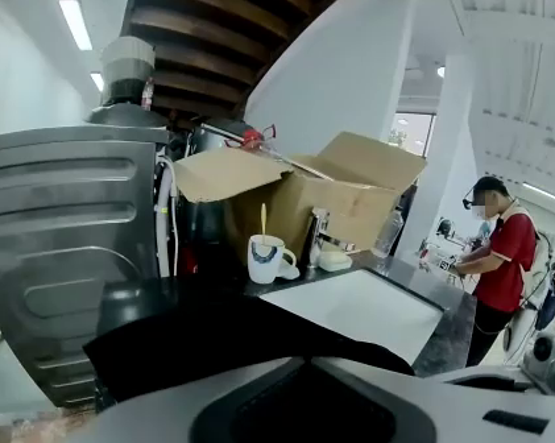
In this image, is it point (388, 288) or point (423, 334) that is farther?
point (388, 288)

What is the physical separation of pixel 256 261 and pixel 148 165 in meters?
0.331

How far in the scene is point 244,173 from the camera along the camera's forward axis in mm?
501

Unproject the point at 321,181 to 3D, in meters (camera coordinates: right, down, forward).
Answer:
(0.114, -0.110, 0.528)

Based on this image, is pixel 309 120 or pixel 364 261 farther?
pixel 309 120

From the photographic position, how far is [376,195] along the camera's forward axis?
2.219 ft

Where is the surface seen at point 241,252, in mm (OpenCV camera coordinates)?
(-144, 121, 794)

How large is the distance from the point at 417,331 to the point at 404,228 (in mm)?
1546

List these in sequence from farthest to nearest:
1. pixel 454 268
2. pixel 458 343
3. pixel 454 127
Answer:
pixel 454 127, pixel 454 268, pixel 458 343

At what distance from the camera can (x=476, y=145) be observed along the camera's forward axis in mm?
2659

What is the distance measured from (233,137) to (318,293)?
83.6 centimetres

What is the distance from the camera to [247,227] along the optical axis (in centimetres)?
72.0

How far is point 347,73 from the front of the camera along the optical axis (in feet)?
3.845

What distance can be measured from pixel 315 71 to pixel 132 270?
5.652 ft

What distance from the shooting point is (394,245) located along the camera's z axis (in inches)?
65.10

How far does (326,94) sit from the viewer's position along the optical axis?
1320 millimetres

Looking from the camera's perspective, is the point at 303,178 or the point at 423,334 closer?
the point at 423,334

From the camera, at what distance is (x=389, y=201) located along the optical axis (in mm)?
732

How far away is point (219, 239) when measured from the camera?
5.033ft

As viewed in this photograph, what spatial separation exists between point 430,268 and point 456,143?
1141 mm

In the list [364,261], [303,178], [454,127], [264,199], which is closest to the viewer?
[303,178]

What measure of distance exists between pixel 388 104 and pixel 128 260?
4.375 feet

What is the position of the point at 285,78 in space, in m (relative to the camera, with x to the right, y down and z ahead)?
(0.032, -1.328, 1.704)
